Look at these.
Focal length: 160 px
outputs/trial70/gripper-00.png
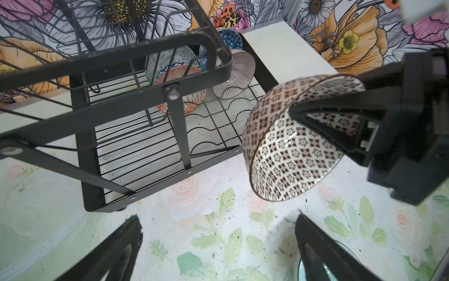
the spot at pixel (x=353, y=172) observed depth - 36.9 centimetres
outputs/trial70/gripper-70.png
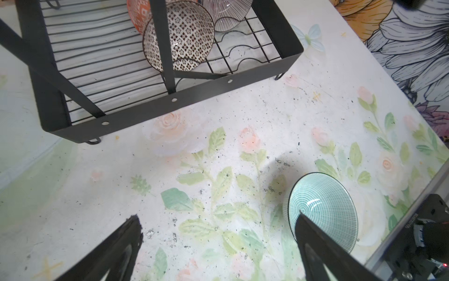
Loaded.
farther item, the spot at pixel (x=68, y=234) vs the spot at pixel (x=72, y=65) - the spot at pixel (x=72, y=65)
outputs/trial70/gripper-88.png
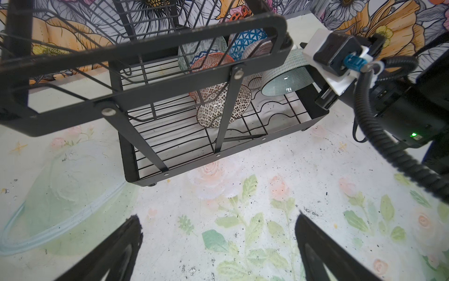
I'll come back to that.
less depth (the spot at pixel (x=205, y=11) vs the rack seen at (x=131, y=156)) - the rack seen at (x=131, y=156)
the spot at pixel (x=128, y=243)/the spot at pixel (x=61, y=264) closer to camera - the spot at pixel (x=128, y=243)
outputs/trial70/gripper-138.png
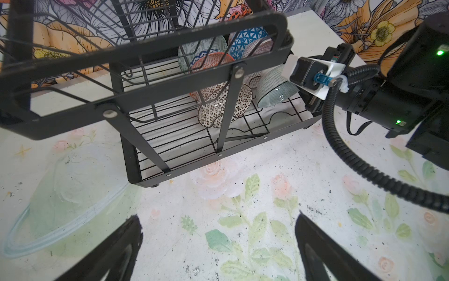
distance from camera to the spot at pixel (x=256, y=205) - 31.6 centimetres
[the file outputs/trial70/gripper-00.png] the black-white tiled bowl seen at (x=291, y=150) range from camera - 18.1 centimetres
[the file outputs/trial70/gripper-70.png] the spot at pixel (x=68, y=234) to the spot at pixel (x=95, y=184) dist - 6.6 centimetres
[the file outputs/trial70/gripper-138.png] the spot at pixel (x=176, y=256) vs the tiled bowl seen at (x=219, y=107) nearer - the spot at pixel (x=176, y=256)
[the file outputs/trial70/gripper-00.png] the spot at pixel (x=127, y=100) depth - 10.5 centimetres
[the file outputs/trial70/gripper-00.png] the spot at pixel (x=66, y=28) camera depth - 32.4 centimetres
